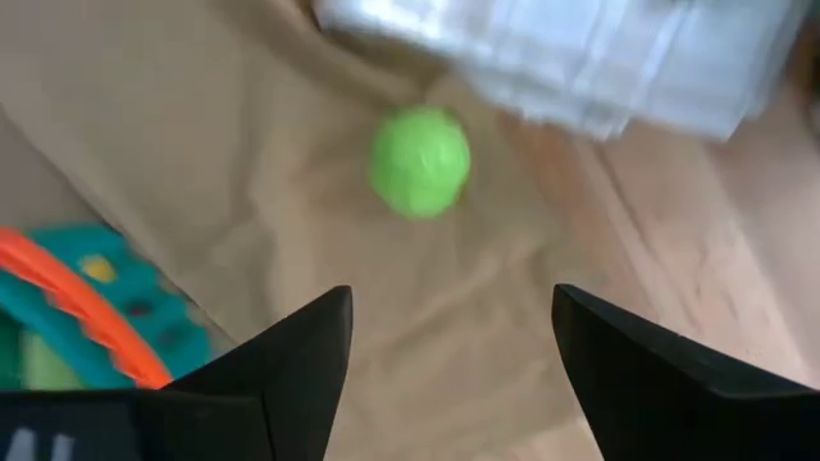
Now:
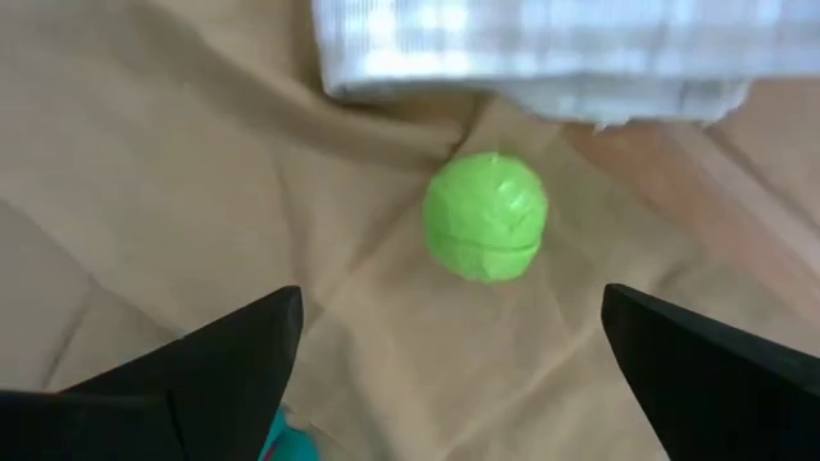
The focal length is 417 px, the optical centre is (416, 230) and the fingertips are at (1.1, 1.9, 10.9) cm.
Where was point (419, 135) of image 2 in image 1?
[382, 79]
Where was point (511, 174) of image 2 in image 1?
[449, 133]
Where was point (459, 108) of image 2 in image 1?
[421, 69]
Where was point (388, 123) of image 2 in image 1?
[360, 62]
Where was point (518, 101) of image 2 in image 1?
[468, 79]
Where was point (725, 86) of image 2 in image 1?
[614, 116]
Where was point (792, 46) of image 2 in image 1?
[661, 98]
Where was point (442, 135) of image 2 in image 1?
[401, 86]
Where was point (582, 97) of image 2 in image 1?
[516, 92]
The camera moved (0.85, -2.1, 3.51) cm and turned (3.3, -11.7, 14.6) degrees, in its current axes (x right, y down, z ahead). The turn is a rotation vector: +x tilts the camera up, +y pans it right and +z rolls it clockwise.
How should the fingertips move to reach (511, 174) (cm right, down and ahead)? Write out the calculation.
Same point in image 1: (449, 133)
Lens distortion: small
Without the rotation = (449, 133) rotated by (-3.3, 11.7, -14.6) degrees = (512, 139)
Disparity in y = 139 - 174 = -35 px
Pixels from centre = 139 - 230 = -91 px
Depth = (focal length * move down - pixels from centre * move ahead) / disparity = (417 * (-2.1) - (-91) * 3.51) / (-35) = (-875.7 - (-319.41)) / (-35) = -556.29 / (-35) = 15.9 cm
Right of the camera = (x - centre x) * depth / focal length = (511 - 416) * 15.9 / 417 = 3.6 cm
Down from the camera = (y - centre y) * depth / focal length = (174 - 230) * 15.9 / 417 = -2.1 cm
From the fingertips = (right, down, depth) - fingertips = (3.6, -2.1, 15.9) - (1.1, 1.9, 10.9) = (2.5, -4.0, 5.0) cm
Between the fingers? no
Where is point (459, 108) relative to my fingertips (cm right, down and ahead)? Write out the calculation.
Same point in image 1: (421, 69)
Lens distortion: small
Without the rotation = (421, 69) rotated by (-3.3, 11.7, -14.6) degrees = (468, 87)
Disparity in y = 87 - 108 = -21 px
Pixels from centre = 87 - 230 = -143 px
Depth = (focal length * move down - pixels from centre * move ahead) / disparity = (417 * (-2.1) - (-143) * 3.51) / (-21) = (-875.7 - (-501.93)) / (-21) = -373.77 / (-21) = 17.8 cm
Right of the camera = (x - centre x) * depth / focal length = (459 - 416) * 17.8 / 417 = 1.8 cm
Down from the camera = (y - centre y) * depth / focal length = (108 - 230) * 17.8 / 417 = -5.2 cm
From the fingertips = (right, down, depth) - fingertips = (1.8, -5.2, 17.8) - (1.1, 1.9, 10.9) = (0.7, -7.1, 6.9) cm
Between the fingers? no
